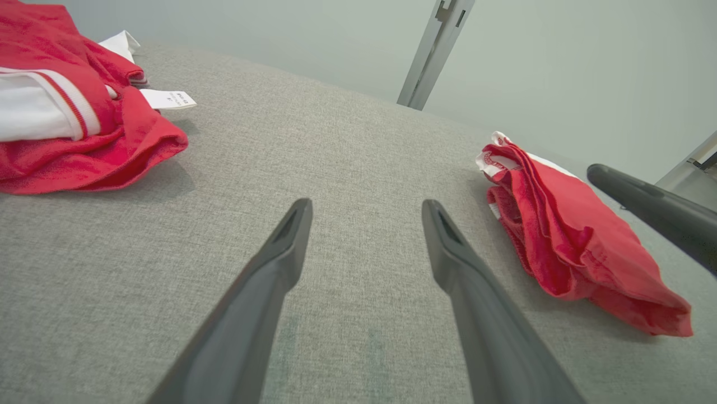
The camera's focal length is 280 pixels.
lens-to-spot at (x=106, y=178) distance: 15.2 cm
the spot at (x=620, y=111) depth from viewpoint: 75.7 cm
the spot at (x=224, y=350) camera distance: 5.5 cm
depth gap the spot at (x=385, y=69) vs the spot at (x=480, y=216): 41.6 cm
